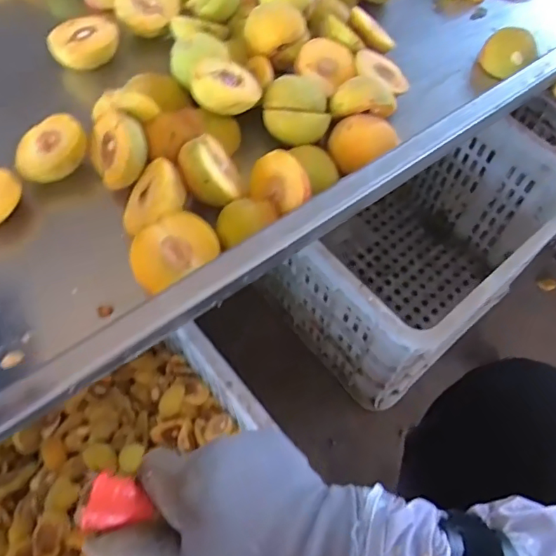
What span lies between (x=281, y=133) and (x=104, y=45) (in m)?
0.209

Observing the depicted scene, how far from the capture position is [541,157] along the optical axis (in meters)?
0.650

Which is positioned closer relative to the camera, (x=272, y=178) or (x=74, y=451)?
(x=272, y=178)

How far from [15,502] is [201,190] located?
1.411 feet

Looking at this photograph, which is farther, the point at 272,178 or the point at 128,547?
the point at 272,178

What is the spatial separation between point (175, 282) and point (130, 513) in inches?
5.93

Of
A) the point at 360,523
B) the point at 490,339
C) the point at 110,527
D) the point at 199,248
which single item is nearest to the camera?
the point at 360,523

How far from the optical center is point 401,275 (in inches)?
33.41

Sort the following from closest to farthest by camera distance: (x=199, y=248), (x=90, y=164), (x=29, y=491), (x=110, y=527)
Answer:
(x=110, y=527), (x=199, y=248), (x=90, y=164), (x=29, y=491)

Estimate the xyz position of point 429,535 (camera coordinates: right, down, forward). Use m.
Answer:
(0.077, 0.128, 0.268)

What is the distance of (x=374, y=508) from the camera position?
11.00 inches

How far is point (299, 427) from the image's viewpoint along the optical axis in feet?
2.626

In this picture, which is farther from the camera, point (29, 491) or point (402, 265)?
point (402, 265)

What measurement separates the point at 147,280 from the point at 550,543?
29.5cm

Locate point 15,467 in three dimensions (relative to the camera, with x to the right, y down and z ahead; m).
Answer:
(-0.298, 0.213, 0.640)

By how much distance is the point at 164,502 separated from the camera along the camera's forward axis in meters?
0.290

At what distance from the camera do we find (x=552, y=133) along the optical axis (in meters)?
0.719

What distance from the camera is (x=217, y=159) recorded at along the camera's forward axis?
16.70 inches

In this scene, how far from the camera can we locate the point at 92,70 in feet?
1.727

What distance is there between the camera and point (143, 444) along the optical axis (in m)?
0.589

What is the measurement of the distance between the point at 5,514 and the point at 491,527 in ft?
1.723

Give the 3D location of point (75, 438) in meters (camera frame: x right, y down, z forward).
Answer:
(-0.219, 0.172, 0.604)

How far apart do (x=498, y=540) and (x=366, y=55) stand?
42.1 centimetres
